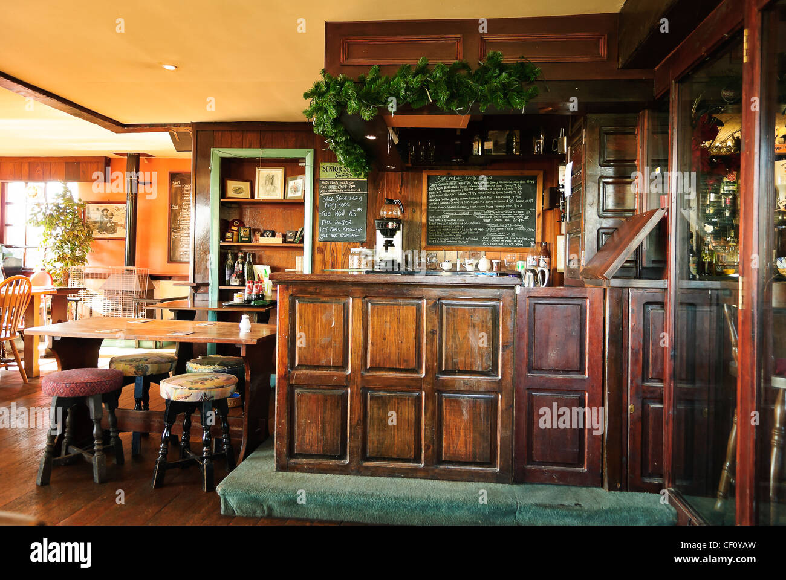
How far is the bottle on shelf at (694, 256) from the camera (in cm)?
254.9
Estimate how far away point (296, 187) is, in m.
5.852
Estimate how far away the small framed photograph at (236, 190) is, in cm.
591.8
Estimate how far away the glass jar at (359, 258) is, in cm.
534.2
